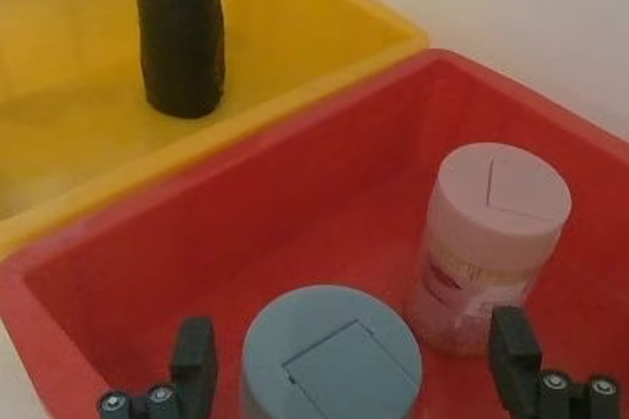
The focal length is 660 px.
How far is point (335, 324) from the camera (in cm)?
18.8
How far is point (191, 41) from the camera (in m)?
0.36
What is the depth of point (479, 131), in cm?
33.6
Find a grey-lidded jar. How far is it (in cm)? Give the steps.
Pixel: (330, 374)
Endpoints: (241, 376), (422, 376)
Size in the image = 422 - 241 = 181 px
Actual size ≈ 4.9 cm
Distance from the camera = focal length * actual size / size in the image = 660 * 4.9 / 181 = 17.9 cm
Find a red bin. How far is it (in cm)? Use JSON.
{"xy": [122, 242], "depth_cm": 23.5}
